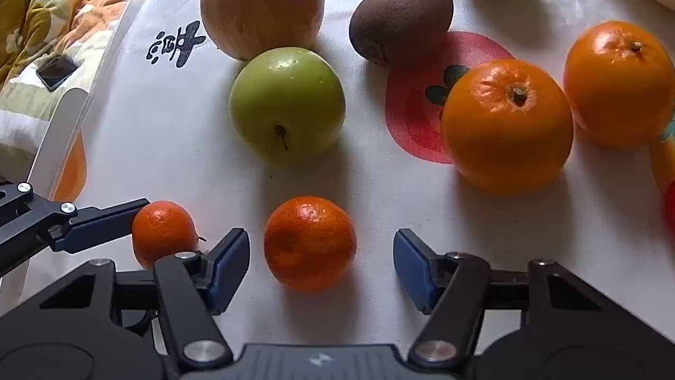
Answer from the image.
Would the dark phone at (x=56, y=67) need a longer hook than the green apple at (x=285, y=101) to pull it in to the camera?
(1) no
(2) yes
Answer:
2
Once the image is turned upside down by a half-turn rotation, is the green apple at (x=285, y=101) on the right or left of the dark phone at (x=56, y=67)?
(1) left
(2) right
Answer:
1
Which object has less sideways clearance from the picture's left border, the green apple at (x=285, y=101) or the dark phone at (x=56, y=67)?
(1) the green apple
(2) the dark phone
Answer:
2
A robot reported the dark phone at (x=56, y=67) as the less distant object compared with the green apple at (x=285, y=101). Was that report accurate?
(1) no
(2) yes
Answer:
1
